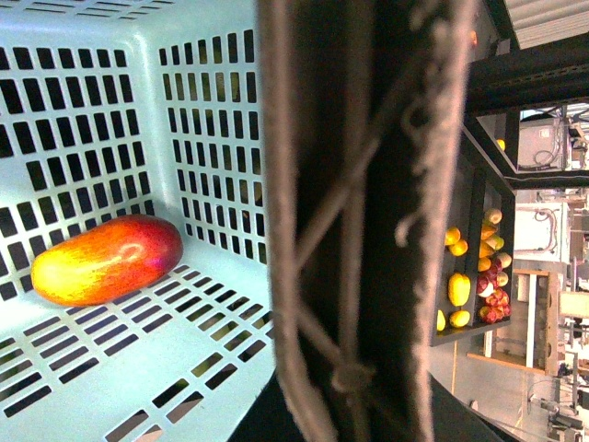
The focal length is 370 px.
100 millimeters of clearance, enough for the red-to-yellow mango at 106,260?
Yes
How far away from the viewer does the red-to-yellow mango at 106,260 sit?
0.272 meters, roughly.
